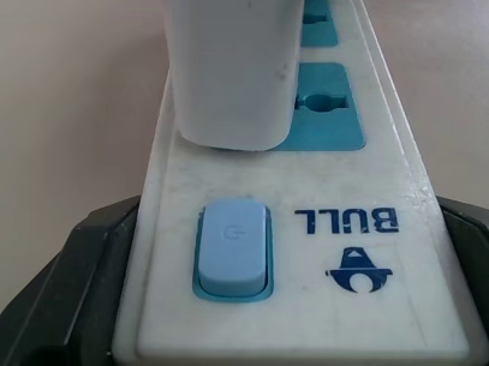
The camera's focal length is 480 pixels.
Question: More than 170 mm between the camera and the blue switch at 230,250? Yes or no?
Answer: No.

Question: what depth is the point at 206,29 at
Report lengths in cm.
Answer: 7.7 cm.

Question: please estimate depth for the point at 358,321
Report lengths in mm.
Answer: 74 mm.

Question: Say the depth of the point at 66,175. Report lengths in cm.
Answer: 13.8 cm.

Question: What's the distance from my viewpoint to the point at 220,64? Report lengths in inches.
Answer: 3.3 in.

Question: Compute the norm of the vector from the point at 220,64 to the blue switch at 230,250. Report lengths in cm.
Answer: 3.2 cm.

